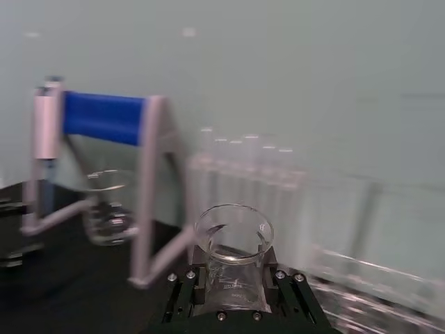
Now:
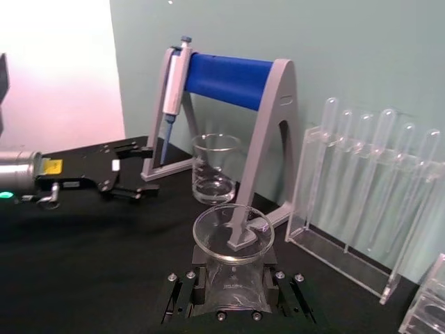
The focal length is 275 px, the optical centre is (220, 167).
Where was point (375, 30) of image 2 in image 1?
[232, 67]
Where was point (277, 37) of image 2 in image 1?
[152, 72]
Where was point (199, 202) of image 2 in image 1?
[99, 246]
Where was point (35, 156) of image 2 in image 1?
out of view
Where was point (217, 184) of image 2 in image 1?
[117, 221]
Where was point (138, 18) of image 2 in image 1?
out of view
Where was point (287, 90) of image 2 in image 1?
[166, 124]
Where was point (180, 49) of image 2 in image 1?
[49, 89]
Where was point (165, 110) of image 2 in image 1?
[40, 156]
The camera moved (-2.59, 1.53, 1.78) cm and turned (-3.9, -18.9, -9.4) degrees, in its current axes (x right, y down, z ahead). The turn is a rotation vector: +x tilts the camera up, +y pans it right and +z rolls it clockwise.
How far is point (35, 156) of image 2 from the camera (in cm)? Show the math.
In image 1: out of view, so can't triangulate
Depth ≈ 34.2 cm
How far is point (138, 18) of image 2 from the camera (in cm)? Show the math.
In image 1: out of view, so can't triangulate
Depth ≈ 78.6 cm
